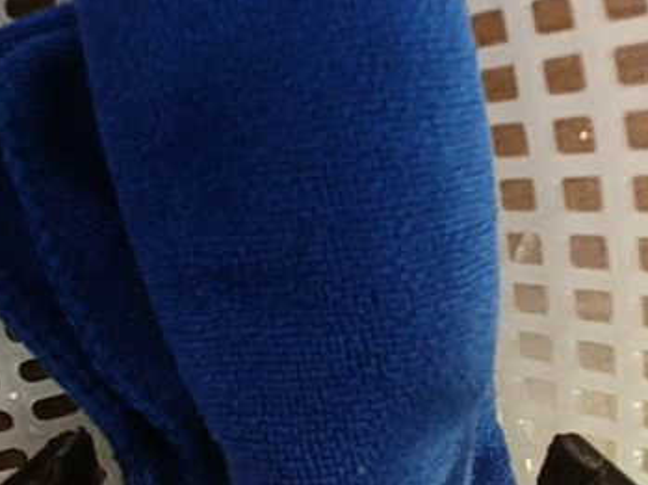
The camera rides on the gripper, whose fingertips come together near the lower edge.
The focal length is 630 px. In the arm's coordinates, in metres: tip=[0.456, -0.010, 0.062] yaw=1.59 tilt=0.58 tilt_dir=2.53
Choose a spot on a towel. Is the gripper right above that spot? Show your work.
Towel: at (283, 151)
Spot straight below the gripper: (320, 475)
Offset right in the image ≈ -0.010 m
Offset up in the image ≈ 0.053 m
Image right, in the arm's axes = (cos(yaw), sin(yaw)) = (cos(1.59), sin(1.59)) = (-0.019, 1.000)
Image up, in the arm's axes = (-sin(yaw), cos(yaw)) = (-1.000, -0.019)
Move = offset right · image right + offset up · image up = -0.010 · (-0.019, 1.000) + 0.053 · (-1.000, -0.019) = (-0.053, -0.011) m
New position = tip + move = (0.456, -0.010) + (-0.053, -0.011) = (0.403, -0.021) m
Length of the move = √((-0.053)² + (-0.011)²) = 0.054 m
Lined up (within 0.02 m)? 0.054 ≥ 0.02, so no
